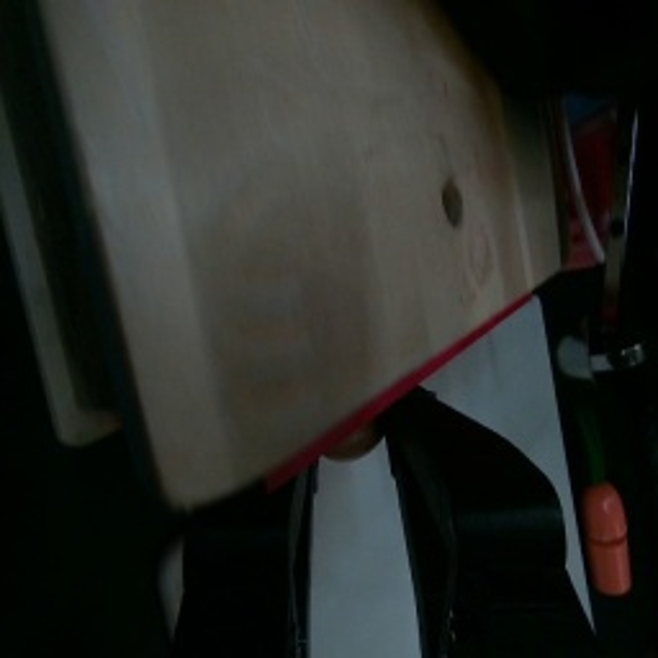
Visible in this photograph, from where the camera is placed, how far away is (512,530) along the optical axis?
0.230 feet

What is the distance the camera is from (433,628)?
98 mm

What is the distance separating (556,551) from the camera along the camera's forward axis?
2.76 inches
